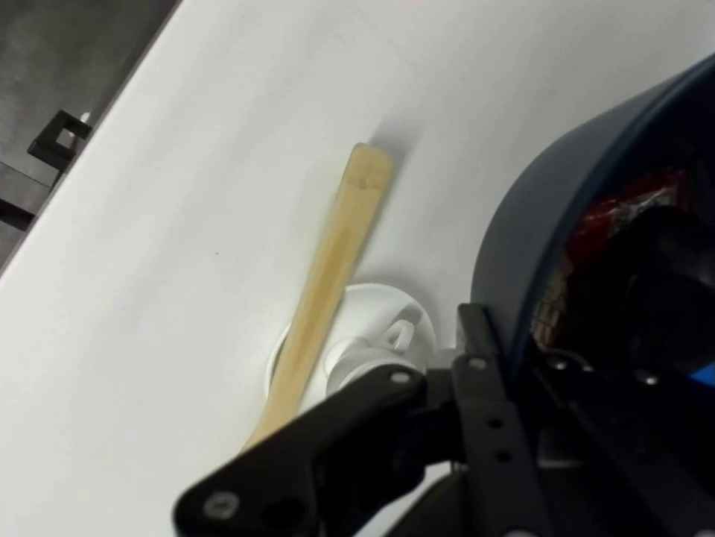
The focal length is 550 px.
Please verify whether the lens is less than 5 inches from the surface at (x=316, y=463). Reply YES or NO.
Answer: YES
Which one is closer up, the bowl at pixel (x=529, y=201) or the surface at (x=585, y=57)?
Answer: bowl at pixel (x=529, y=201)
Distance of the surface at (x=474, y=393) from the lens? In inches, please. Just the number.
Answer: 4.3
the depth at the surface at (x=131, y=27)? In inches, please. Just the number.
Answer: 38.9
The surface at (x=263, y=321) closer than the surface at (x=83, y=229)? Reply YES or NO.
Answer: NO
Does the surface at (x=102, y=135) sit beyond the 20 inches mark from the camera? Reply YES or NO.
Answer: NO
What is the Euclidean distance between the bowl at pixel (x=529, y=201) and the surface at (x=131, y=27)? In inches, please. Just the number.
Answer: 40.5
